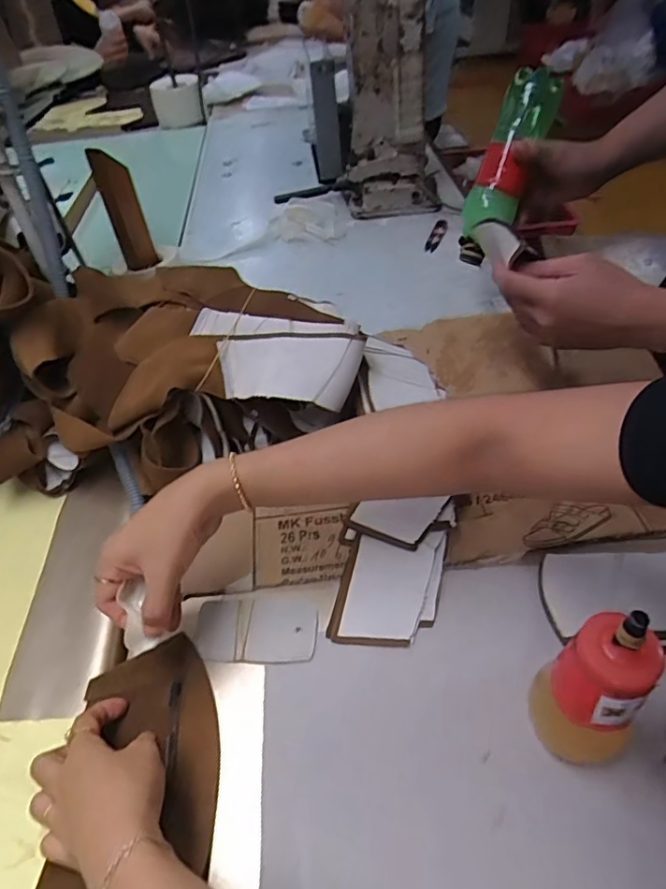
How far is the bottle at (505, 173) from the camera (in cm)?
63.9
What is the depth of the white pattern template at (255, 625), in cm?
47.6
